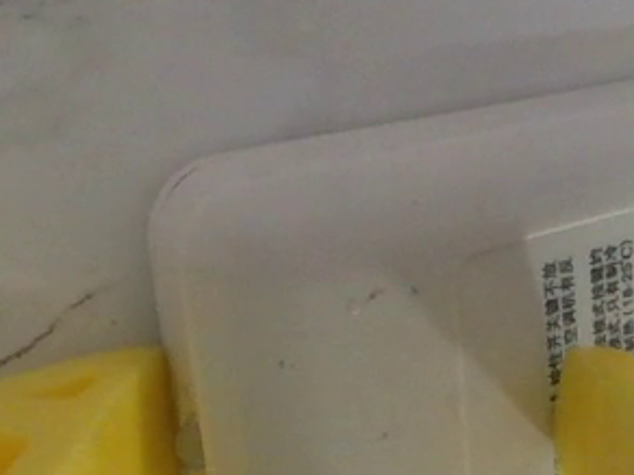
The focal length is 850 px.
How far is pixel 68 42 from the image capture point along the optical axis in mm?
83

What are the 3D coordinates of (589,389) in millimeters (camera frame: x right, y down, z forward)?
(27, 15, 85)

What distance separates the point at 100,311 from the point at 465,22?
2.08 inches

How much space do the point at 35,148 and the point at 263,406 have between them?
1.32 inches

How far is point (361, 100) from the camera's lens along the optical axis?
97 mm

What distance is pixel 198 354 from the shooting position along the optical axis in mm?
82

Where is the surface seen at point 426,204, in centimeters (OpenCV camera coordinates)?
(1.1, -0.3, 8.6)

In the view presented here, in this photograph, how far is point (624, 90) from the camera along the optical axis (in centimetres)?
10.4

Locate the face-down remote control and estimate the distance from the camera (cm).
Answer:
(385, 300), 8.5 cm

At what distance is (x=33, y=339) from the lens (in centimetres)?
8.9

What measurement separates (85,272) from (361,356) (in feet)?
0.097

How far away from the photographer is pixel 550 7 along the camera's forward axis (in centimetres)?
10.3

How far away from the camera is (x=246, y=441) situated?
0.273ft

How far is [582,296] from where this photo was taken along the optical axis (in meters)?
0.093
